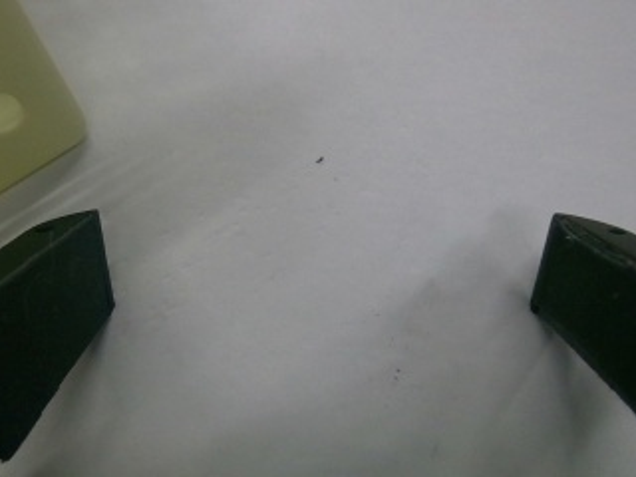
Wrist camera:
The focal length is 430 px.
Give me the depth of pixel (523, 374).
The camera is 9.3 cm from pixel (523, 374).
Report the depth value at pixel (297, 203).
Its depth is about 10.6 cm.
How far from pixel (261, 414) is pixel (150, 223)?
~5.1 cm
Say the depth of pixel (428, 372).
I'd say 9.2 cm.
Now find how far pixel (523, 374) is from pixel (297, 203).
It's about 6.3 cm.
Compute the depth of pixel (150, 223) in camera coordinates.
10.1 cm.
